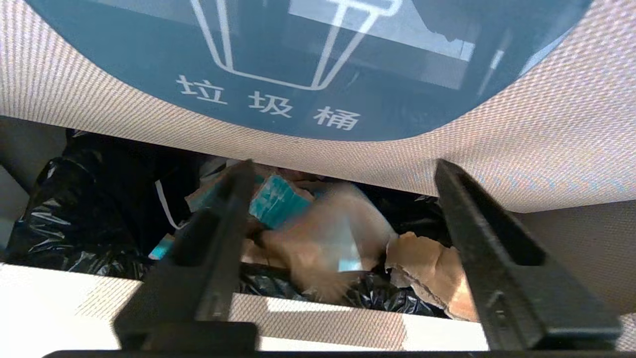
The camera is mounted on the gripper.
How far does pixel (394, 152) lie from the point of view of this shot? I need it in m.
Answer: ~0.122 metres
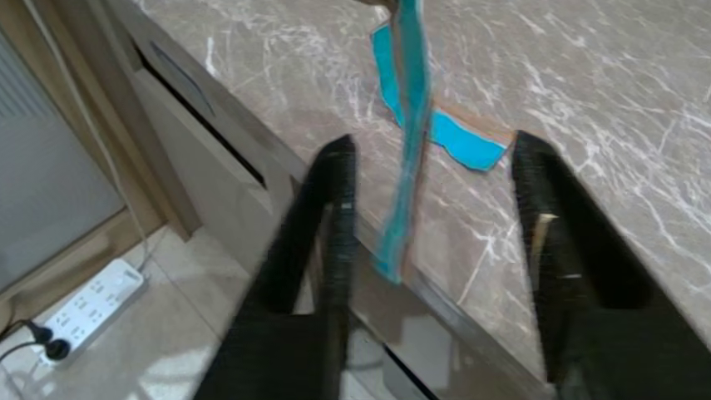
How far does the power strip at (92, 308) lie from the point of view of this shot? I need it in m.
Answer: ~1.139 metres
